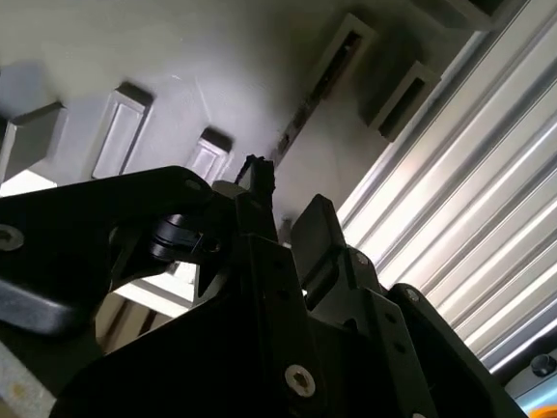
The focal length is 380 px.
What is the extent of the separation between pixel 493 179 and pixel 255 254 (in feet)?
0.623

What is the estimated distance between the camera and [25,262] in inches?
2.51

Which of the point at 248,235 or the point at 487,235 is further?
the point at 487,235

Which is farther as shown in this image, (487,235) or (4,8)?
(487,235)

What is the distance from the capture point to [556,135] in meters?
0.211

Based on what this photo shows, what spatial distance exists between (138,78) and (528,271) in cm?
26.8

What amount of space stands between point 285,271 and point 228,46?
135mm

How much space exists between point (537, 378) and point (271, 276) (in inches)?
10.78

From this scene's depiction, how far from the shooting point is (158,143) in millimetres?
205

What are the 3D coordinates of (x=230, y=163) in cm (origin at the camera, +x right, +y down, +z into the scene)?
(-2.7, -2.5, 21.1)

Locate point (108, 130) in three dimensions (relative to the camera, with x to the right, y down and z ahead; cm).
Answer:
(-8.8, -4.0, 19.5)

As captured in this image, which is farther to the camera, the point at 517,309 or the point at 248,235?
the point at 517,309

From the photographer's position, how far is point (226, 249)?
0.349ft

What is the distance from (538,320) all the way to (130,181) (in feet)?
0.989

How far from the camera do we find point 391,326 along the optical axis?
8.8 centimetres

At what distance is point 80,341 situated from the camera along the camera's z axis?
6.6 centimetres

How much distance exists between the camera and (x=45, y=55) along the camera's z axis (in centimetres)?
18.5

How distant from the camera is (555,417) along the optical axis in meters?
0.254

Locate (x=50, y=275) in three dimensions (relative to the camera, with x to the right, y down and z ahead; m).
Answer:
(-0.039, 0.011, 0.064)

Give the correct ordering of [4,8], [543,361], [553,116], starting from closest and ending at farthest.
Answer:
[4,8] < [553,116] < [543,361]

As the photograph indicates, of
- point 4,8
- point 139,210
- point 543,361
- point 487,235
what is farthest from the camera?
point 543,361

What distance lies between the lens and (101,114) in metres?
0.198
